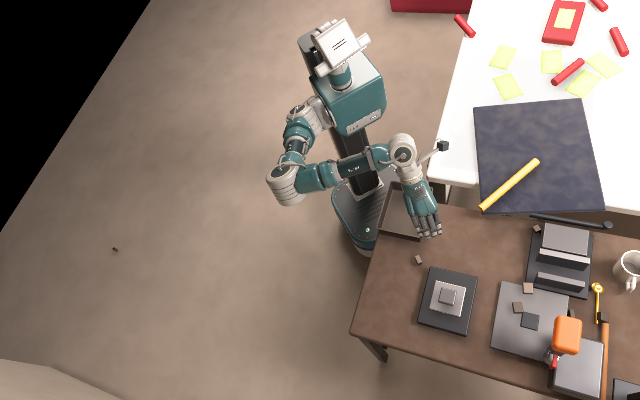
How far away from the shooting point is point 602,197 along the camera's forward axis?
1.442m

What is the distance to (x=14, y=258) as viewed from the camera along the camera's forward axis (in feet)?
9.792

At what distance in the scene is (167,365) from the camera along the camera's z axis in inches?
93.14

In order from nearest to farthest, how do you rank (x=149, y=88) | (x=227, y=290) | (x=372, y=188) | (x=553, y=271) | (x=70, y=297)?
(x=553, y=271) < (x=372, y=188) < (x=227, y=290) < (x=70, y=297) < (x=149, y=88)

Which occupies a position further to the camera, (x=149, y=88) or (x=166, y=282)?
(x=149, y=88)

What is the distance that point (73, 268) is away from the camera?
2821mm

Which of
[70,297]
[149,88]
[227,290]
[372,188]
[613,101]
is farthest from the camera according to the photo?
[149,88]

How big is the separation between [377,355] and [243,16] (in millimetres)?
2831

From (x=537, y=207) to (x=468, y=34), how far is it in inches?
33.03

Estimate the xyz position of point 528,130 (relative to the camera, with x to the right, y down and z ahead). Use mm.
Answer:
(759, -253, 1614)

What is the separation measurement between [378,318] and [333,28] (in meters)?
0.935

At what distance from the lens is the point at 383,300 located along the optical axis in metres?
1.533

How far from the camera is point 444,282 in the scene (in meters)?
1.468

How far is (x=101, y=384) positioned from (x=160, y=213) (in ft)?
3.375

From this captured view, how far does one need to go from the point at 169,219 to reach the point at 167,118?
0.850m

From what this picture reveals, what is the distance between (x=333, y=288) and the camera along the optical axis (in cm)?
233.1

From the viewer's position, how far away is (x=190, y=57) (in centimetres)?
348.6

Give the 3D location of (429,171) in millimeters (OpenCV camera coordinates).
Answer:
(410, -107, 1660)

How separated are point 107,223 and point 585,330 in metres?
2.722

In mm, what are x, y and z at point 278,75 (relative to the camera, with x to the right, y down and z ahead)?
(-295, -885, 3152)

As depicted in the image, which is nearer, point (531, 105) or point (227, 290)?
point (531, 105)

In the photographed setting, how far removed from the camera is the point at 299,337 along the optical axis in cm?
225.7

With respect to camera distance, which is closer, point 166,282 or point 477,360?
point 477,360
